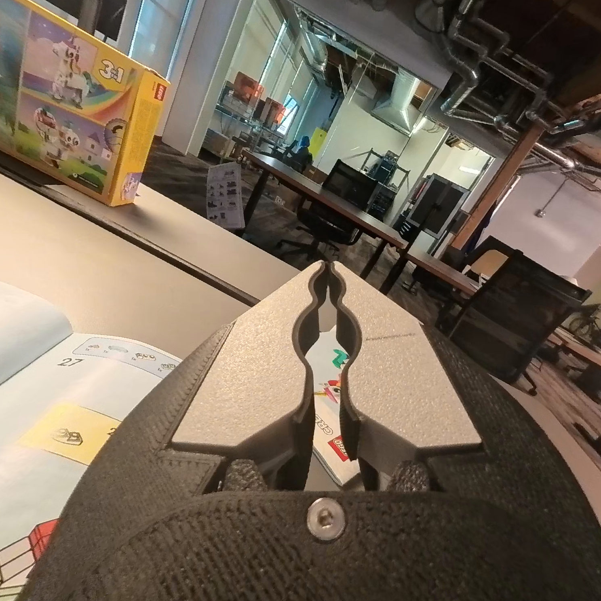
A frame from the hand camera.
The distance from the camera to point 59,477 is 12.8 centimeters.
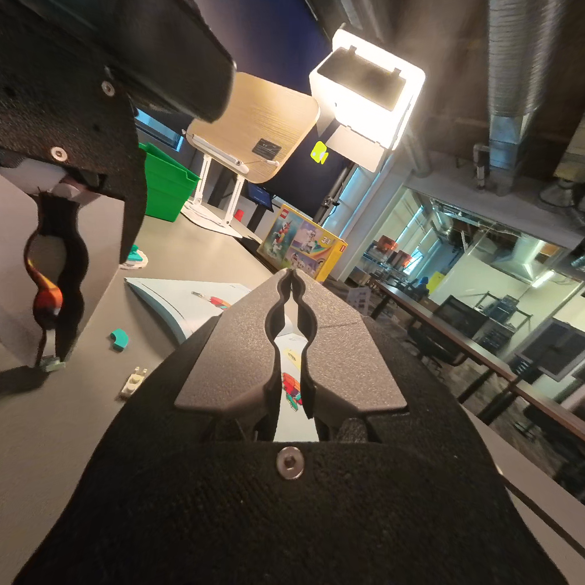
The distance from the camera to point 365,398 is 6.6 centimeters.
